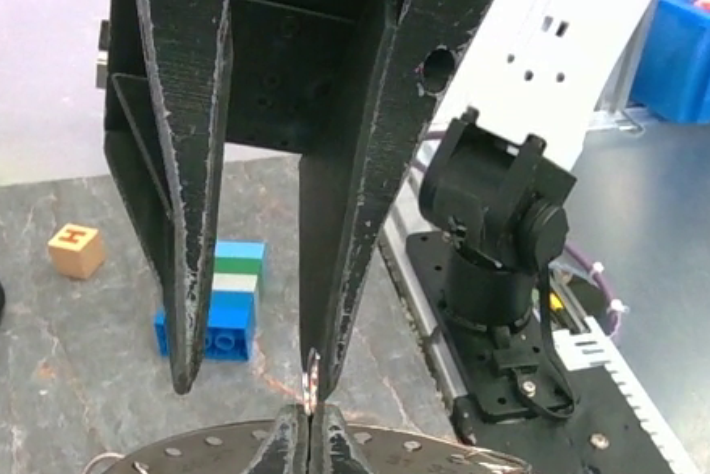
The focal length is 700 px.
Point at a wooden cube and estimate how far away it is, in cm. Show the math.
Location: (78, 245)
Opposite edges: (58, 270), (95, 232)
Size in the image = sqrt((95 - 58)^2 + (270 - 232)^2) = 53 px
Actual size: about 4.3 cm
Distance = focal length * actual size / size in the image = 700 * 4.3 / 53 = 56.8 cm
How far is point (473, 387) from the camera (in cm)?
46.7
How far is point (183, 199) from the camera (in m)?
0.15
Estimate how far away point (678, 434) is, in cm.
44.7
